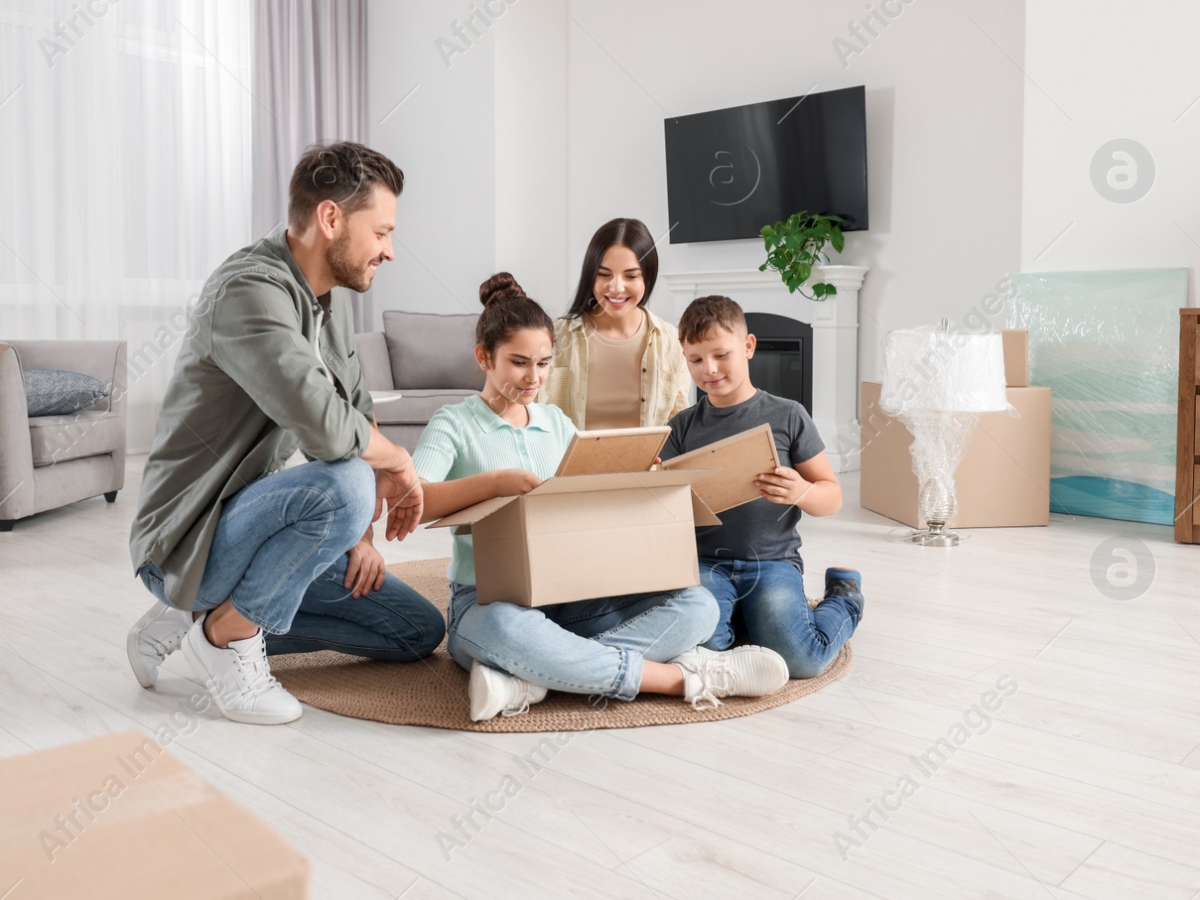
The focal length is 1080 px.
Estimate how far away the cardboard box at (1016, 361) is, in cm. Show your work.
Endpoints: (1014, 330), (1015, 387)
Real size ≈ 17.9 cm
Size in the image = √((1015 - 1014)² + (387 - 330)²) = 57 px
Distance from the camera = focal length × real size / size in the image = 1080 × 17.9 / 57 = 339.2 cm
